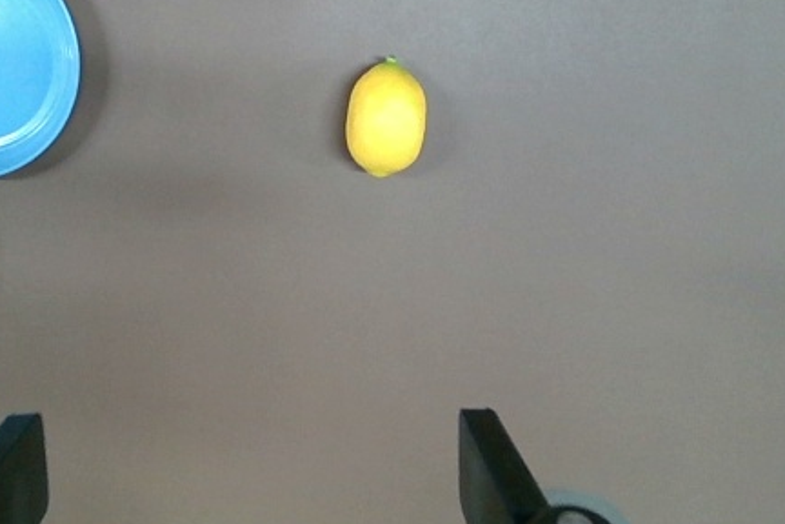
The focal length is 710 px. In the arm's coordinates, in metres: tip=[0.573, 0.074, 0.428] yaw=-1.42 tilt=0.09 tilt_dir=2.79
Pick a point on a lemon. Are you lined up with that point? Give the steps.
Lemon: at (387, 102)
Going straight down, the gripper lands at: (305, 134)
Gap right in the picture ≈ 0.062 m
Gap up in the picture ≈ 0.033 m
Picture right, in the arm's axes = (cos(yaw), sin(yaw)) = (cos(-1.42), sin(-1.42)) = (0.150, -0.989)
Picture up, in the arm's axes = (-sin(yaw), cos(yaw)) = (0.989, 0.150)
Move = gap right × picture right + gap up × picture up = 0.062 × (0.150, -0.989) + 0.033 × (0.989, 0.150) = (0.042, -0.056) m
Goal = tip + move = (0.573, 0.074) + (0.042, -0.056) = (0.615, 0.018) m
Distance to move = √(0.042² + (-0.056)²) = 0.070 m
Lined up (within 0.02 m)? 0.070 ≥ 0.02, so no
